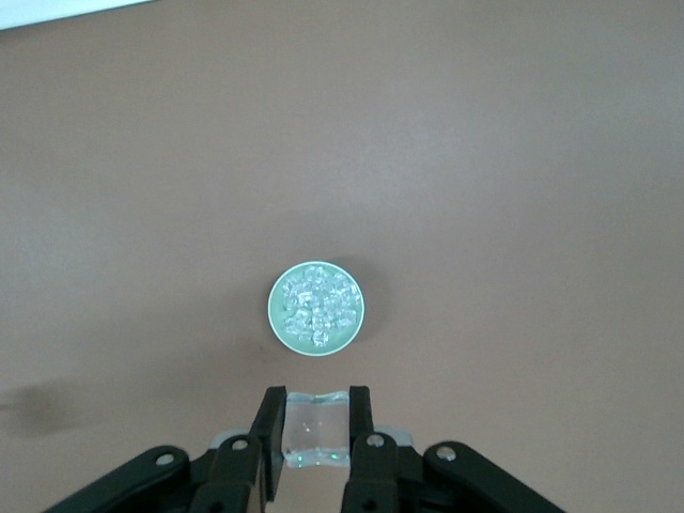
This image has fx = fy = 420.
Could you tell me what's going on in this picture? A black two-fingered gripper reaches in from the bottom edge near a small round pale green container filled with clear, glassy pieces on a plain greyish-beige surface.
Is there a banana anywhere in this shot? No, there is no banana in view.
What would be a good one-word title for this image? Gripper
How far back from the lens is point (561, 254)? Depth: 0.627 meters.
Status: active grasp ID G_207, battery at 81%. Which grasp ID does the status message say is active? The active grasp ID is G_207.
